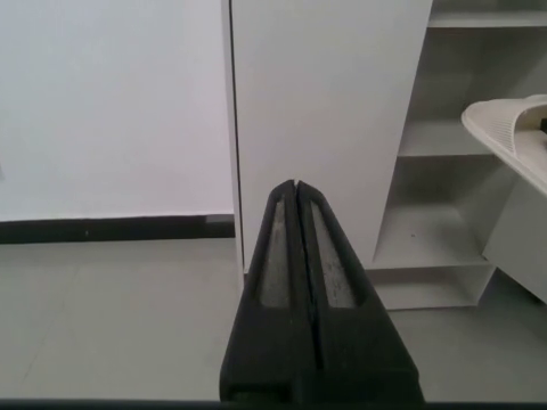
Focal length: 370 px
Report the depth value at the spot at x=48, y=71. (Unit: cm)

66.2

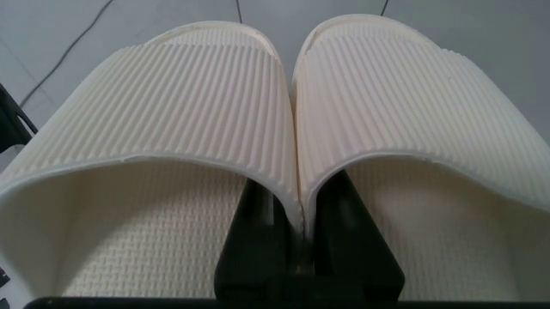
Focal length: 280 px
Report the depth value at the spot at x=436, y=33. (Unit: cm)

36.5

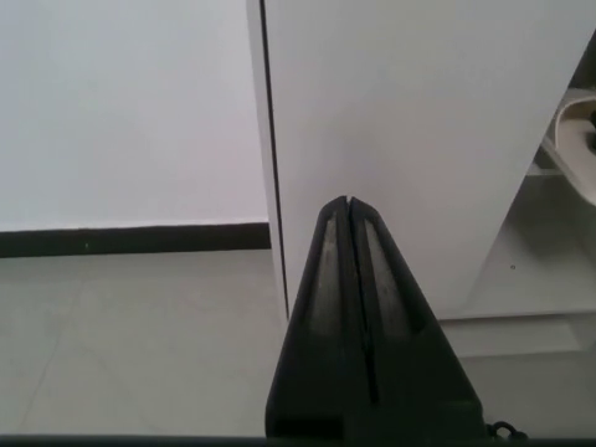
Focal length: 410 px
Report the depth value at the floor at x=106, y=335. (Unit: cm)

64.7

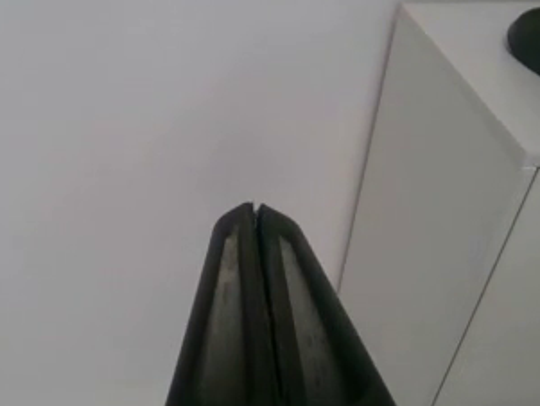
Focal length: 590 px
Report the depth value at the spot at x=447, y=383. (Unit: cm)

44.7

